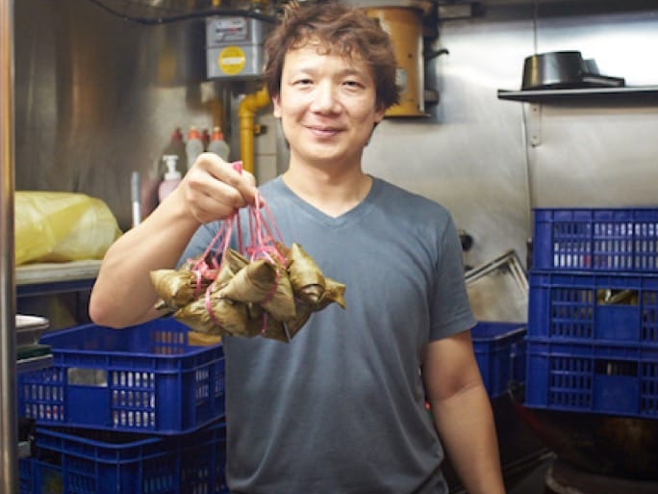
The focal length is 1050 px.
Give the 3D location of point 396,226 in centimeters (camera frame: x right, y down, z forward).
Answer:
(12, -4, 192)

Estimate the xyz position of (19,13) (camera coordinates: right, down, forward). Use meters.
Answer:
(-0.98, -0.74, 3.25)

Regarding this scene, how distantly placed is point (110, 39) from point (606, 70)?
5.63 ft

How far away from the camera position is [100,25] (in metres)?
3.57

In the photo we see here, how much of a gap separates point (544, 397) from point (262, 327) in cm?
166

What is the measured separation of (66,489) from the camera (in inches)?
103

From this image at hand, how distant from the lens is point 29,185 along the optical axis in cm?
332

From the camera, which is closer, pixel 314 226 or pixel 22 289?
pixel 314 226

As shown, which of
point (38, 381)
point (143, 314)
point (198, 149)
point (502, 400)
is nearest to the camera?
point (143, 314)

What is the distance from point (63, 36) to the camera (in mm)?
3432

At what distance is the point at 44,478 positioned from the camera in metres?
2.66

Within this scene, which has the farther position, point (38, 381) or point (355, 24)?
point (38, 381)

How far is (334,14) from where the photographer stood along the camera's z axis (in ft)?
6.30

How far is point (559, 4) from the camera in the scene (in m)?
3.64

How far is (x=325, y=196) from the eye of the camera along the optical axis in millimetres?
1912

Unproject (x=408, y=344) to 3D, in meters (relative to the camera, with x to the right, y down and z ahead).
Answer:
(0.14, 0.17, 1.87)

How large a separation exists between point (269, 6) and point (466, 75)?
0.82m

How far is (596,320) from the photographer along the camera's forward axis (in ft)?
9.40

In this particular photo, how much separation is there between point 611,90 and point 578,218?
549mm

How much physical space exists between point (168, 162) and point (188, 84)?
1.26ft

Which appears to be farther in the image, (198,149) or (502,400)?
(198,149)

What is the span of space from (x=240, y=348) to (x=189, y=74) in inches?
93.2

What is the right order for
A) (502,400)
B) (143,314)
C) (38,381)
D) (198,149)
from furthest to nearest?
(198,149)
(502,400)
(38,381)
(143,314)
